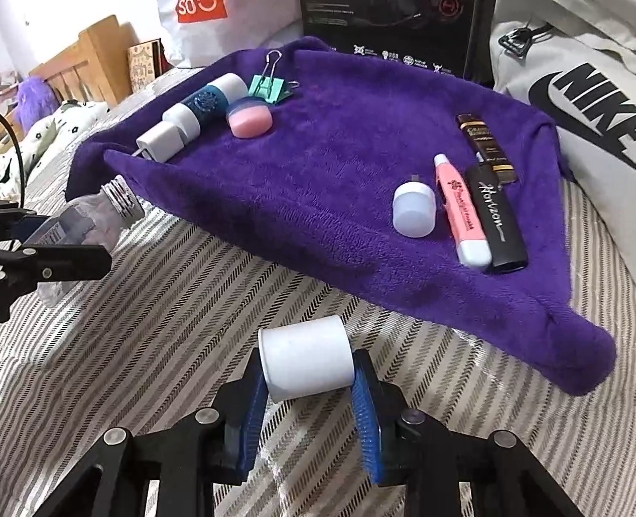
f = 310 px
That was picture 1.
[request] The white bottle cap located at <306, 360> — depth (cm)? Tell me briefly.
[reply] Around 10.2 centimetres.
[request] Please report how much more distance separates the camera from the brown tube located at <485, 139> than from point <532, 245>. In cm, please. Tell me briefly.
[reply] Approximately 6.2 centimetres.
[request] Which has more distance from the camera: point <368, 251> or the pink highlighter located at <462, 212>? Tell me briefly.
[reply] The pink highlighter located at <462, 212> lies farther out.
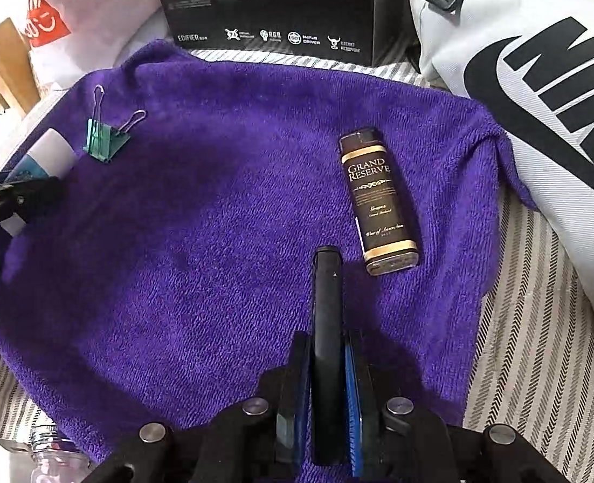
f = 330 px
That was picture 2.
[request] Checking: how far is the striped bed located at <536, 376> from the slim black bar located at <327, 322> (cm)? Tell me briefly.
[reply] Looks like 9.9 centimetres.
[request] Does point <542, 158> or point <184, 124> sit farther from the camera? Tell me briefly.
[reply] I'd go with point <184, 124>.
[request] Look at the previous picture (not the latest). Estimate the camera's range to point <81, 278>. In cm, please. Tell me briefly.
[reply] Estimated at 12.4 centimetres.
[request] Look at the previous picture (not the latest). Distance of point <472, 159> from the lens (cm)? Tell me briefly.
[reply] It's roughly 20.1 centimetres from the lens.
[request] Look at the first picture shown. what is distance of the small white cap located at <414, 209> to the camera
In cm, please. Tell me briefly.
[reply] Depth: 15.1 centimetres.
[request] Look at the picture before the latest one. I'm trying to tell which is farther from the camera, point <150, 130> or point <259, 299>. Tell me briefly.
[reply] I think point <150, 130>.
